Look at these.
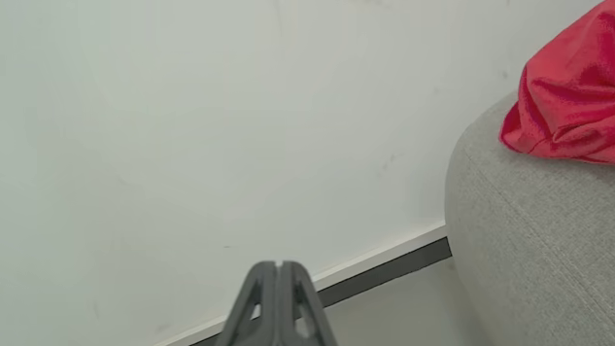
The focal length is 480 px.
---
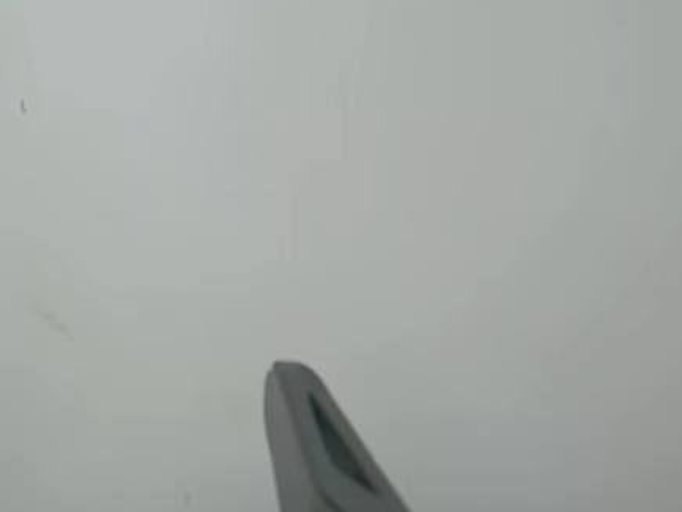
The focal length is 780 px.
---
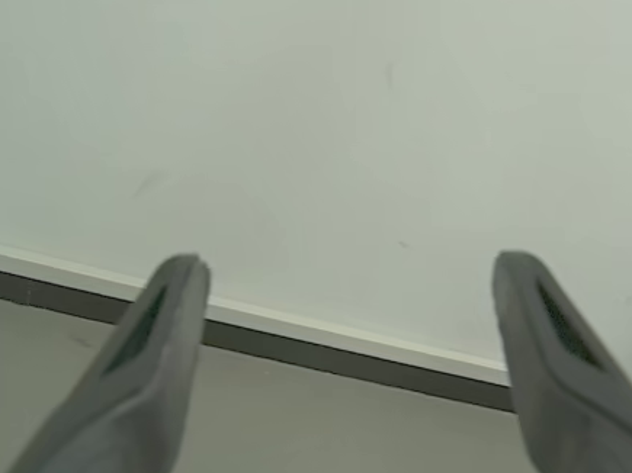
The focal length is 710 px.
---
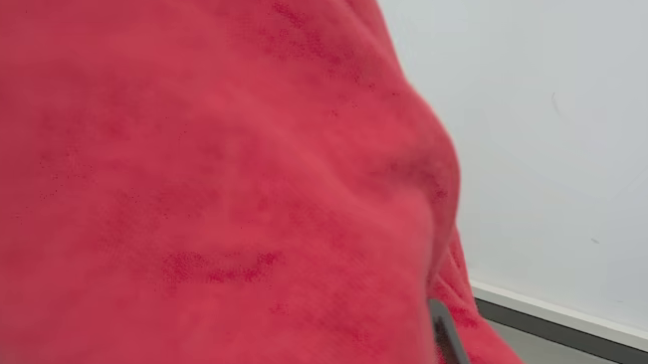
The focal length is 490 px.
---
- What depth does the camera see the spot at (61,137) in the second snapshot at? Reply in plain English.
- About 51.4 cm.
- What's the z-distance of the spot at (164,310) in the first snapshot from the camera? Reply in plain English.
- Depth: 82.1 cm.
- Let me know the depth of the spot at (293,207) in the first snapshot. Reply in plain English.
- Roughly 75.0 cm.
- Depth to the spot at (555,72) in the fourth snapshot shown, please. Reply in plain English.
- That's 57.7 cm.
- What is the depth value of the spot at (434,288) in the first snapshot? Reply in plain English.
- The spot at (434,288) in the first snapshot sits about 76.6 cm away.
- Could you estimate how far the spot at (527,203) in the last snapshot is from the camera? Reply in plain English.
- 66.5 cm or so.
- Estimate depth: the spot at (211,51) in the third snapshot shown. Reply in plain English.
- Roughly 65.8 cm.
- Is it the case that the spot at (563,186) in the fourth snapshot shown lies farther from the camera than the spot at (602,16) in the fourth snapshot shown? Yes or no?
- yes
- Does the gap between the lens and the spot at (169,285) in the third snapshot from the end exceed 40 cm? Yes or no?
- yes
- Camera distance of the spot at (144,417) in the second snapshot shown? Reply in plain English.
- 59.9 cm, roughly.
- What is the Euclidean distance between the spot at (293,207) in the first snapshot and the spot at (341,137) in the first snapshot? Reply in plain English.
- That's roughly 13.3 cm.
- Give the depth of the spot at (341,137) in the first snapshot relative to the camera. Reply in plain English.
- I'd say 70.7 cm.
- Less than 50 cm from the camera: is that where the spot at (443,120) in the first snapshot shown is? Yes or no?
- no
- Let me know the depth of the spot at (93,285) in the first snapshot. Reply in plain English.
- Around 79.0 cm.
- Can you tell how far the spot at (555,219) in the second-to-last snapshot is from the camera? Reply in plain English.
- Maybe 74.4 cm.
